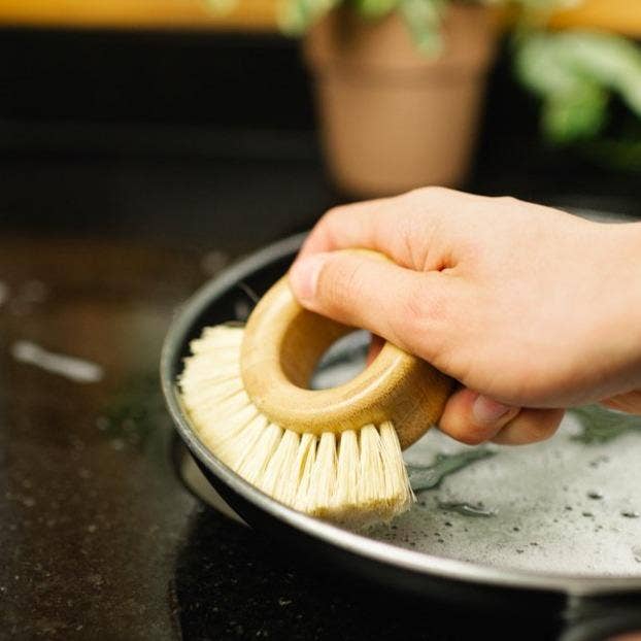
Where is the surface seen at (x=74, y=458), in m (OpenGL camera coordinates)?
(-0.15, -0.08, -0.55)

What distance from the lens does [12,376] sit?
64cm

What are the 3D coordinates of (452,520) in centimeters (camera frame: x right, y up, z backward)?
(7, -10, -45)

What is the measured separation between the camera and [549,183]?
932mm

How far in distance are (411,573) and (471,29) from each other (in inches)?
22.6

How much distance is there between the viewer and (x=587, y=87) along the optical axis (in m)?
0.85

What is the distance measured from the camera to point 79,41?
947mm

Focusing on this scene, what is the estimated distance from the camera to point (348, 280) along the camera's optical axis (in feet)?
1.47

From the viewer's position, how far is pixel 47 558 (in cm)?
47

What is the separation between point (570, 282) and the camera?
38 centimetres

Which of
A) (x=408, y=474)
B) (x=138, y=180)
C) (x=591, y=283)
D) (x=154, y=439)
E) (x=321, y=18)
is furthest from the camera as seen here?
(x=138, y=180)

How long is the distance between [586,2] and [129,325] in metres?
0.56

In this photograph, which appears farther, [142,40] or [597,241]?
[142,40]

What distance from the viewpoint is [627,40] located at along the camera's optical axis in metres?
0.90

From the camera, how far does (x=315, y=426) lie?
0.42 meters

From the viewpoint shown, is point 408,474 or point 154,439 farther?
point 154,439

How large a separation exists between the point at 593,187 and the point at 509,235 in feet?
1.84

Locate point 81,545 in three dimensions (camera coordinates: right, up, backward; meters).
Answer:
(-0.13, -0.12, -0.48)

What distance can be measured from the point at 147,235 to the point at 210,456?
48 centimetres

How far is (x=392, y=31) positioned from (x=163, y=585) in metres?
0.52

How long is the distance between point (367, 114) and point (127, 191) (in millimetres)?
270

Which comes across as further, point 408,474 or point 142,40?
point 142,40

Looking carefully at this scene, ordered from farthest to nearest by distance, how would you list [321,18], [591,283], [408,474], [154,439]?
[321,18], [154,439], [408,474], [591,283]
